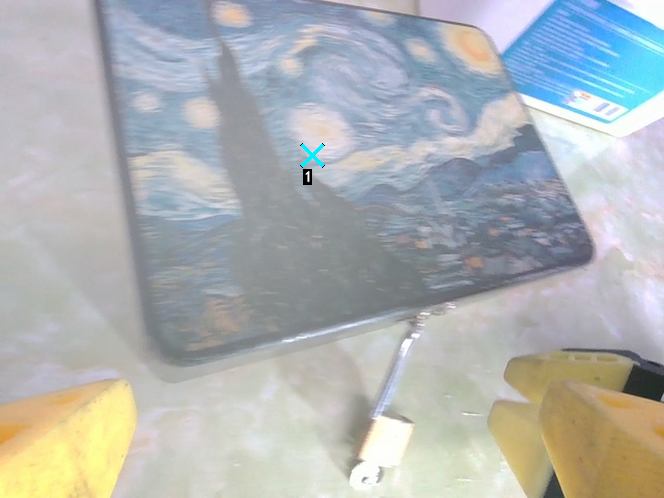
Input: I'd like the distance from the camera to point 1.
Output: 0.183 metres
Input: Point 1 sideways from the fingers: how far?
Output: left: 0.012 metres
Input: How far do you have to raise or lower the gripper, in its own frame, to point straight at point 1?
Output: up: 0.019 metres
